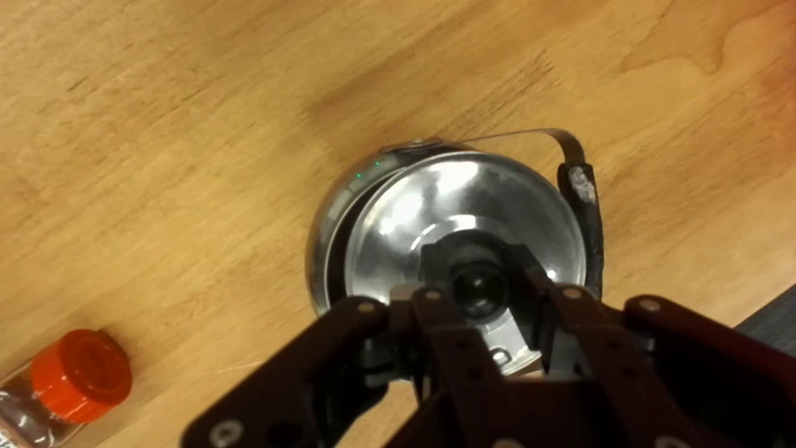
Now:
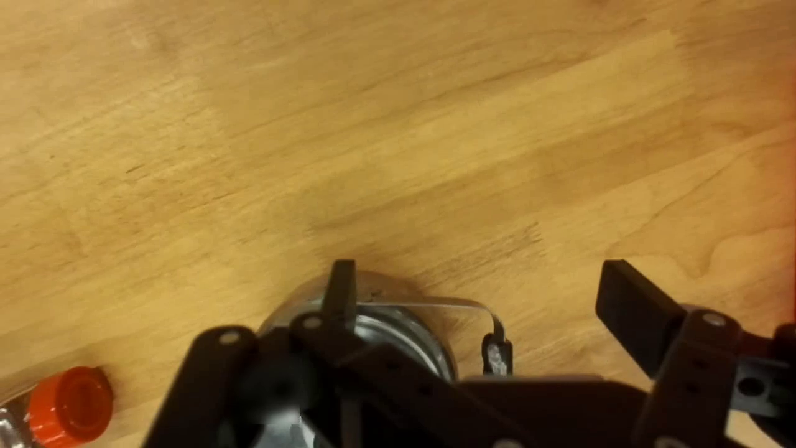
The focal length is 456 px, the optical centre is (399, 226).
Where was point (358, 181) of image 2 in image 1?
[344, 44]
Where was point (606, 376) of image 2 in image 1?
[641, 199]
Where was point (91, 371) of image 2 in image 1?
[94, 333]
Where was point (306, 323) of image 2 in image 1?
on the gripper
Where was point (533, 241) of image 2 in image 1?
[546, 71]
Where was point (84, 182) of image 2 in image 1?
[19, 114]
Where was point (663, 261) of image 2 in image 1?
[679, 64]
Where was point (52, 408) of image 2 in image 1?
[62, 377]
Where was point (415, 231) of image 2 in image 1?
[419, 87]
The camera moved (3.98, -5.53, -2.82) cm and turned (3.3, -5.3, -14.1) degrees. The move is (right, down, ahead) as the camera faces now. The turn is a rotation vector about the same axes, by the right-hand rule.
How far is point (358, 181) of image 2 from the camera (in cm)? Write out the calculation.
Match in image 1: (344, 44)
Lens distortion: small
Without the rotation = (344, 44) rotated by (-3.3, 5.3, 14.1) degrees = (428, 71)
Disparity in y = 71 - 181 = -110 px
Pixels from centre = 71 - 226 = -155 px
Depth = (focal length * move down - pixels from centre * move ahead) / disparity = (456 * (-5.53) - (-155) * (-2.82)) / (-110) = (-2521.68 - 437.1) / (-110) = -2958.78 / (-110) = 26.9 cm
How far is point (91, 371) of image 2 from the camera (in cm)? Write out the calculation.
Match in image 1: (94, 333)
Lens distortion: small
Without the rotation = (94, 333) rotated by (-3.3, 5.3, 14.1) degrees = (130, 284)
Disparity in y = 284 - 371 = -87 px
Pixels from centre = 284 - 226 = 58 px
Depth = (focal length * move down - pixels from centre * move ahead) / disparity = (456 * (-5.53) - 58 * (-2.82)) / (-87) = (-2521.68 - (-163.56)) / (-87) = -2358.12 / (-87) = 27.1 cm
